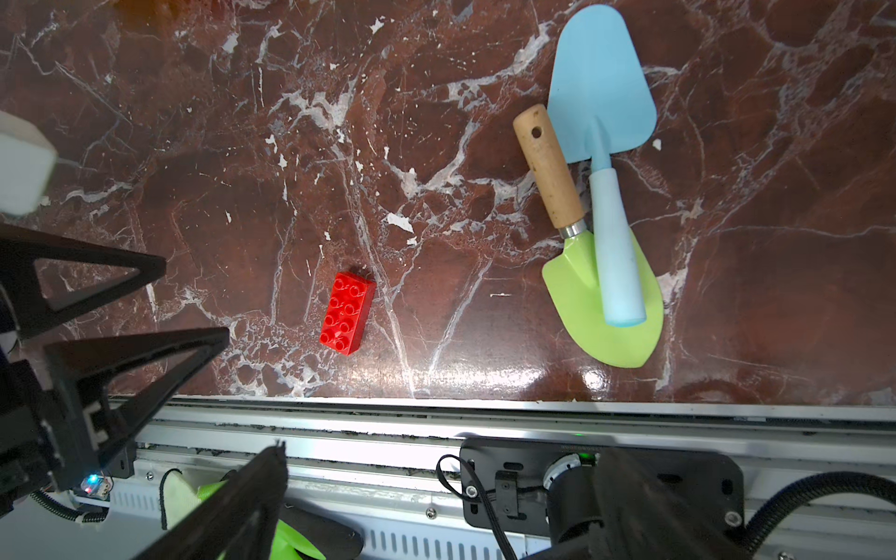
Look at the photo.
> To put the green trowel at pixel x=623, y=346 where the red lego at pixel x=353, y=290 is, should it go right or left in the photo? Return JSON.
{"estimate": "left"}
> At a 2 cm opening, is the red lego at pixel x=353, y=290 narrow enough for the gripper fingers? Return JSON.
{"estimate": false}
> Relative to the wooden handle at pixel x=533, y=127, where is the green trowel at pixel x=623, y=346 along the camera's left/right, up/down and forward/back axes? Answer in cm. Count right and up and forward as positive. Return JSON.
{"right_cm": 7.3, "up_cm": -14.2, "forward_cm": 2.1}
